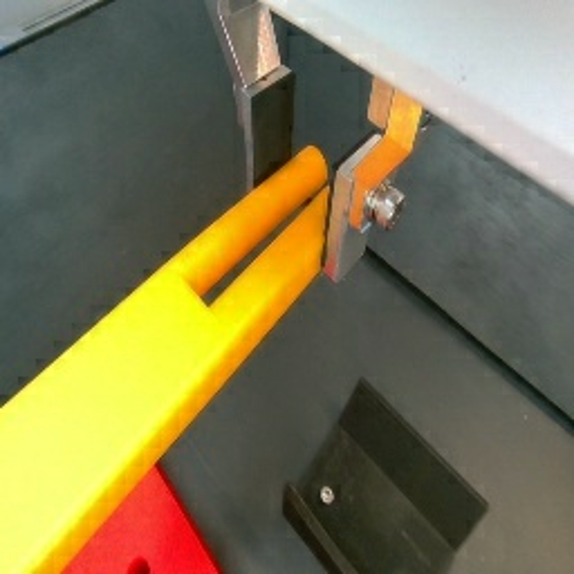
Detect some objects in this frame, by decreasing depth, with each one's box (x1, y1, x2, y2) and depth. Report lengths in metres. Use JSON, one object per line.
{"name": "black metal bracket", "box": [283, 381, 487, 574], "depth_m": 0.295}
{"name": "red plastic block", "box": [63, 469, 217, 574], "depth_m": 0.245}
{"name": "yellow plastic bar", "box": [168, 146, 327, 296], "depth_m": 0.131}
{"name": "yellow plastic bar", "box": [0, 191, 327, 574], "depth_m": 0.089}

